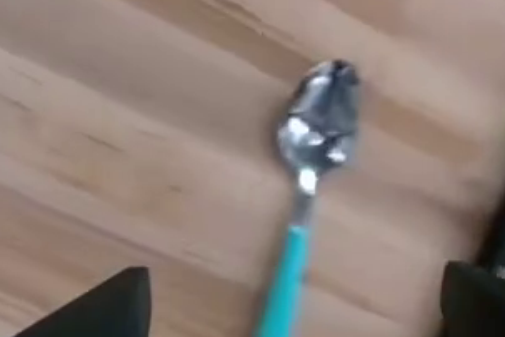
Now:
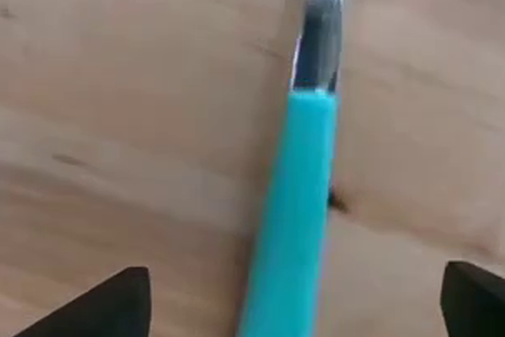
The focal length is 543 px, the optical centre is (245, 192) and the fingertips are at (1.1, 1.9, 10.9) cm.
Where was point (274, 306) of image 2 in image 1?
[274, 323]
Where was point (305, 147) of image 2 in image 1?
[294, 253]
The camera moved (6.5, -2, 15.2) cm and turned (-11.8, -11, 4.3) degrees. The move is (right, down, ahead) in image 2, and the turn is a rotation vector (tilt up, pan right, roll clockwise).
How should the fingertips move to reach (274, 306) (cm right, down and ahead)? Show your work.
In image 1: (274, 323)
Lens distortion: small
With the camera's turn undone = (274, 323) rotated by (11.8, 11, -4.3) degrees = (385, 204)
Shift in x = 385 - 274 = 111 px
Pixels from centre = 385 - 245 = 140 px
Depth = (focal length · move right - pixels from centre · move ahead) / shift = (543 · 6.5 - 140 · 15.2) / 111 = (3529.5 - 2128) / 111 = 1401.5 / 111 = 12.6 cm
Right of the camera = (x - centre x) · depth / focal length = (274 - 245) · 12.6 / 543 = 0.7 cm
Down from the camera = (y - centre y) · depth / focal length = (306 - 192) · 12.6 / 543 = 2.6 cm
Offset = (right, down, depth) - fingertips = (0.7, 2.6, 12.6) - (1.1, 1.9, 10.9) = (-0.4, 0.7, 1.7) cm
Between the fingers? maybe
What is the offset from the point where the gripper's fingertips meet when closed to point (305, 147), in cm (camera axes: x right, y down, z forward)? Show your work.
In image 1: (294, 253)
Lens distortion: small
With the camera's turn undone = (294, 253) rotated by (11.8, 11, -4.3) degrees = (403, 133)
Shift in x = 403 - 305 = 98 px
Pixels from centre = 403 - 245 = 158 px
Depth = (focal length · move right - pixels from centre · move ahead) / shift = (543 · 6.5 - 158 · 15.2) / 98 = (3529.5 - 2401.6) / 98 = 1127.9 / 98 = 11.5 cm
Right of the camera = (x - centre x) · depth / focal length = (305 - 245) · 11.5 / 543 = 1.3 cm
Down from the camera = (y - centre y) · depth / focal length = (147 - 192) · 11.5 / 543 = -1.0 cm
Offset = (right, down, depth) - fingertips = (1.3, -1.0, 11.5) - (1.1, 1.9, 10.9) = (0.2, -2.9, 0.6) cm
Between the fingers? no
